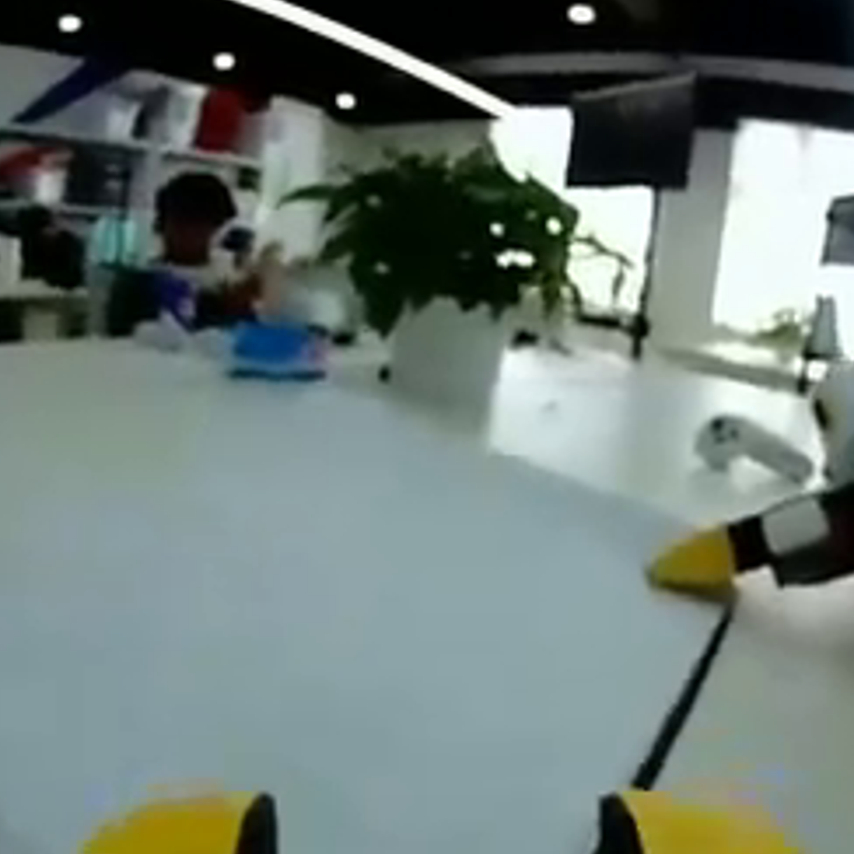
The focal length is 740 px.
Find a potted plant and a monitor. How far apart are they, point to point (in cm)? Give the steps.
Potted plant: pixel (442, 239), depth ~ 78.3 cm
Monitor: pixel (628, 127), depth ~ 204.5 cm
Difference across the image ~ 104.2 cm
Depth difference = 204.5 - 78.3 = 126.2 cm
Straight-line distance = sqrt(difference across the image**2 + depth difference**2) = sqrt(104.2**2 + 126.2**2) = 163.7 cm
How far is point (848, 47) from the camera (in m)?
3.53
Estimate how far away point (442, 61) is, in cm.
523.3
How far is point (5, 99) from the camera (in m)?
4.11
